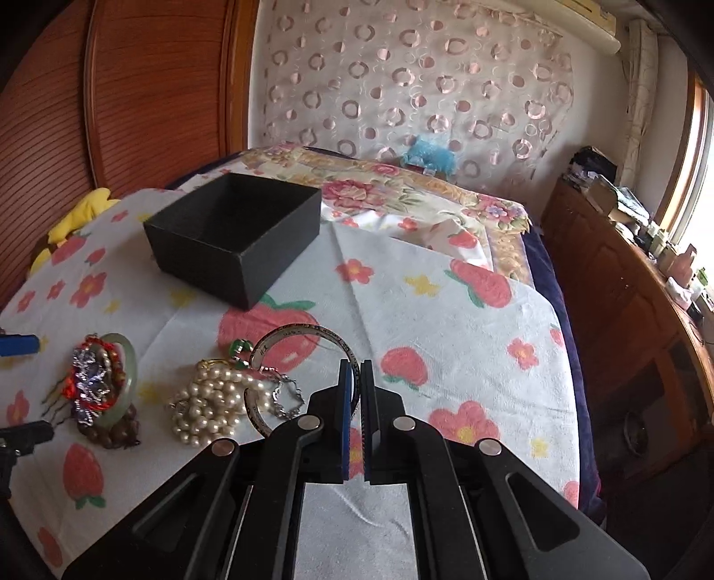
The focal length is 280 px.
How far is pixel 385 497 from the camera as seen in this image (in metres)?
0.126

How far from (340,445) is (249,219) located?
279 mm

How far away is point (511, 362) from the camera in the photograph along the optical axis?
0.668 feet

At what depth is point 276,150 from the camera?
1222mm

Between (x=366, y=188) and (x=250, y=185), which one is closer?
(x=250, y=185)

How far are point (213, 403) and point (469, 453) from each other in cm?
14.0

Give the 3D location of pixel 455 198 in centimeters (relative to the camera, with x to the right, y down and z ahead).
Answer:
(45.3, -46.3, 113.1)

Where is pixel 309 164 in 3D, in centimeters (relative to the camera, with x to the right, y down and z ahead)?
(-22.0, -65.5, 119.4)

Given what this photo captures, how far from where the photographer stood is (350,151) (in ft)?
6.161

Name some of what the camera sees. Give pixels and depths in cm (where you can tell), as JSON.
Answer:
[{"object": "bangle", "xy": [308, 339]}, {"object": "circle-patterned curtain", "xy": [401, 80], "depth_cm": 141.3}, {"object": "bed", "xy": [446, 321], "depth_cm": 22.8}, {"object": "box", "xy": [232, 241], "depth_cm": 27.0}, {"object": "ribbed wooden headboard", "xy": [147, 89]}, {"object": "cluttered wooden cabinet", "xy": [624, 276]}]

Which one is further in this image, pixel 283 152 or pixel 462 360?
pixel 283 152

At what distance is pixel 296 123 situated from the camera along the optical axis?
5.907 feet

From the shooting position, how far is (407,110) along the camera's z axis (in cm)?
157.0

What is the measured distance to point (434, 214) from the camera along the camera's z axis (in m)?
0.993

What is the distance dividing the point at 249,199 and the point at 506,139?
1.936 metres

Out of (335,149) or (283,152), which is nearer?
(283,152)

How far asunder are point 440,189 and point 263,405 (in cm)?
123.9

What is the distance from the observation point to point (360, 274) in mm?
256
